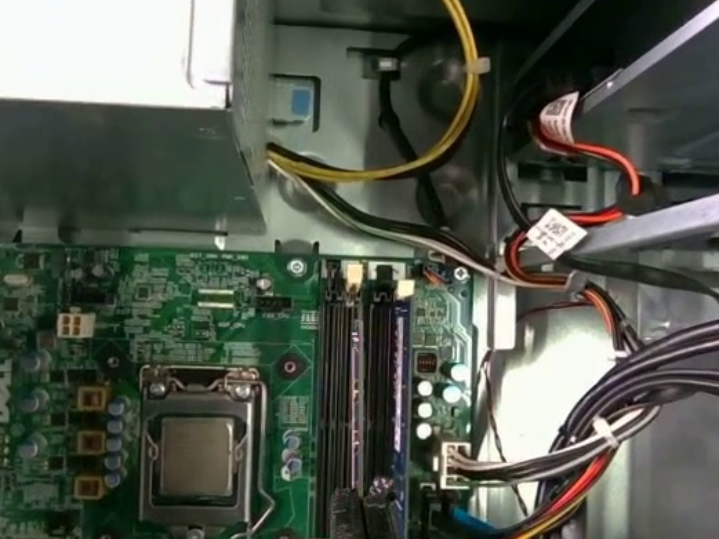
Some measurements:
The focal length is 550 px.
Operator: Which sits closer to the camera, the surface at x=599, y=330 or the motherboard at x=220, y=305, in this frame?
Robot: motherboard at x=220, y=305
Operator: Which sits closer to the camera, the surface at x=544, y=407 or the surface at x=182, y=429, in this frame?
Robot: surface at x=182, y=429
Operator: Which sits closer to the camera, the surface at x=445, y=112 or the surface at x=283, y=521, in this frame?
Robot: surface at x=283, y=521
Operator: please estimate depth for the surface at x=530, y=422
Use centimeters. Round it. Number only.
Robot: 26
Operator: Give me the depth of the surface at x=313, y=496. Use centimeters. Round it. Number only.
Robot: 23
